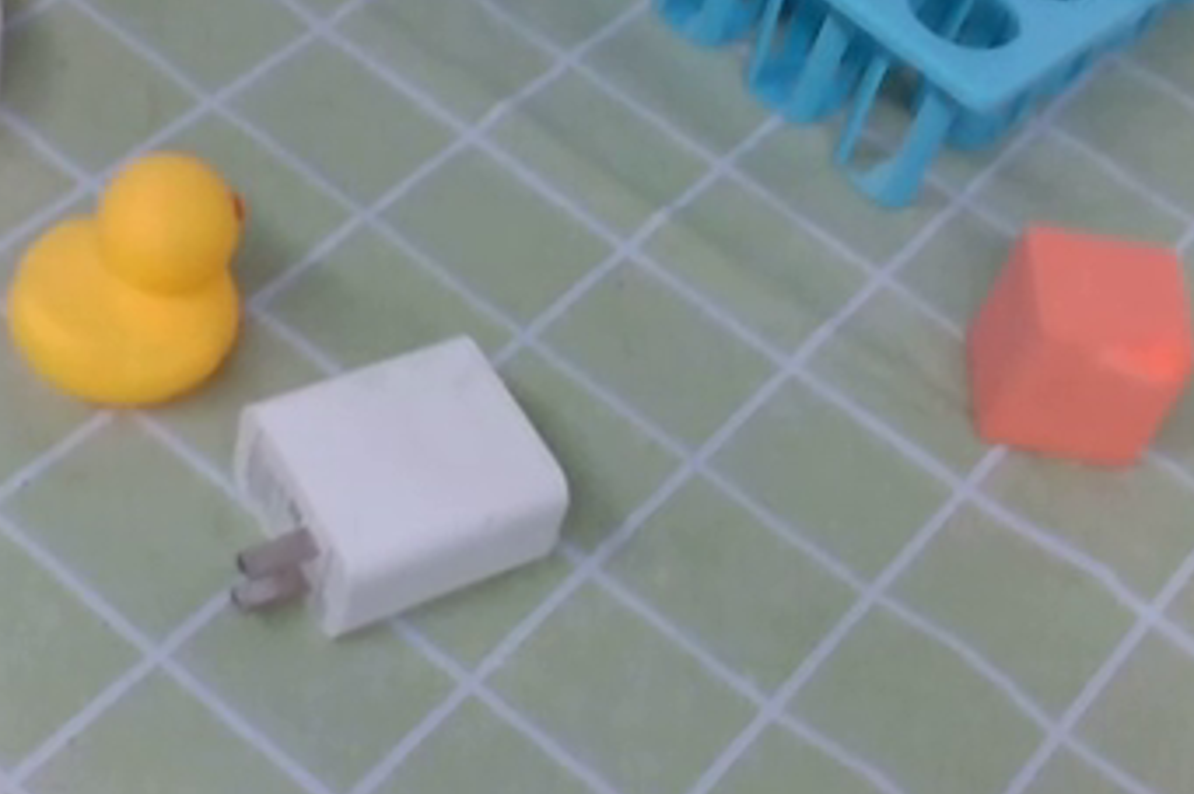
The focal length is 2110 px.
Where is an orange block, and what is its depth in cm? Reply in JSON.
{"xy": [1080, 341], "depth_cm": 46.4}
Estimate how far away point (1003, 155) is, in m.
0.549
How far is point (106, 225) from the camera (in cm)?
43.4
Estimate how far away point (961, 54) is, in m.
0.491
